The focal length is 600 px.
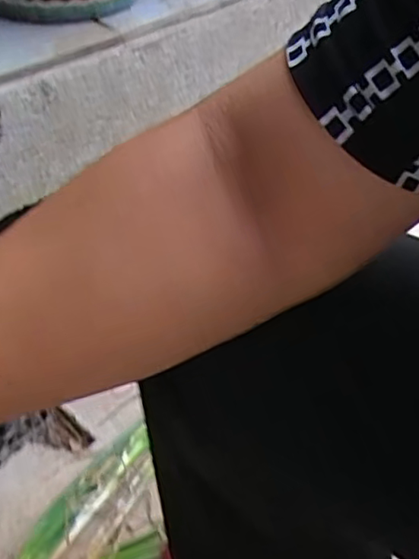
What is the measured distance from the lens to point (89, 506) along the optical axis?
65.3cm

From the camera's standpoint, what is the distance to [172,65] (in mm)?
626

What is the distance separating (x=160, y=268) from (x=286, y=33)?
599 mm

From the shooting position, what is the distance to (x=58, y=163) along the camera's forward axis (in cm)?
58.1

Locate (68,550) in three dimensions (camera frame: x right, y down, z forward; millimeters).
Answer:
(-147, 281, 625)

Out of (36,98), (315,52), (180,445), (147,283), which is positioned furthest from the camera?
(36,98)

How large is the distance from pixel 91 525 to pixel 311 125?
22.24 inches

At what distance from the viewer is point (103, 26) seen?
600 millimetres

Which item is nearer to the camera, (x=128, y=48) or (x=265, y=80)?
(x=265, y=80)

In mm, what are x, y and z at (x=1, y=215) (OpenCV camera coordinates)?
(-194, -60, 563)

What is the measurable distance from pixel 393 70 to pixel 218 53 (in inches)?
20.34

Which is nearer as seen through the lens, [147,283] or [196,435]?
[147,283]

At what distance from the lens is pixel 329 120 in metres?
0.201

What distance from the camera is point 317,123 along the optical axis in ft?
0.668

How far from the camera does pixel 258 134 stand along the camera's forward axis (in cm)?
22.0

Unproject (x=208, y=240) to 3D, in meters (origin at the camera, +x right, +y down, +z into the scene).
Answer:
(0.000, -0.015, 0.233)

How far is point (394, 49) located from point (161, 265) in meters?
0.113

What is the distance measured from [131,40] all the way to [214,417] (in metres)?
0.378

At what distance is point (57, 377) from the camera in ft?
0.810

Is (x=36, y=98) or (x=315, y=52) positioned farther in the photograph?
(x=36, y=98)

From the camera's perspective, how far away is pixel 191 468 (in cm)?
41.7

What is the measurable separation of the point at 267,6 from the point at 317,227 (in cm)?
55.1

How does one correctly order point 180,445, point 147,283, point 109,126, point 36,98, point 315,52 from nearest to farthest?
1. point 315,52
2. point 147,283
3. point 180,445
4. point 36,98
5. point 109,126
